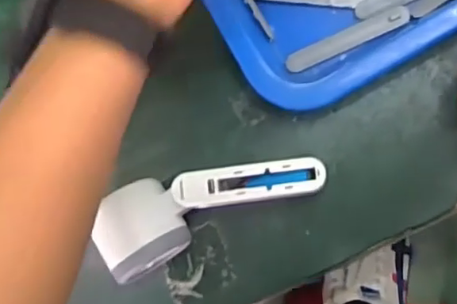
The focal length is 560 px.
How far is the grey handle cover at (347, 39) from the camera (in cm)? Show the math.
Opposite edges: (287, 68), (408, 10)
True size ≈ 9.7 cm
Size in the image = √((408 - 287)² + (68 - 10)²) = 134 px
Distance from the camera = focal length × true size / size in the image = 560 × 9.7 / 134 = 40.5 cm
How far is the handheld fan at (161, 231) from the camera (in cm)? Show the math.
Opposite edges: (103, 262), (321, 160)
True size ≈ 16.7 cm
Size in the image = √((321 - 103)² + (262 - 160)²) = 241 px
Distance from the camera = focal length × true size / size in the image = 560 × 16.7 / 241 = 38.8 cm
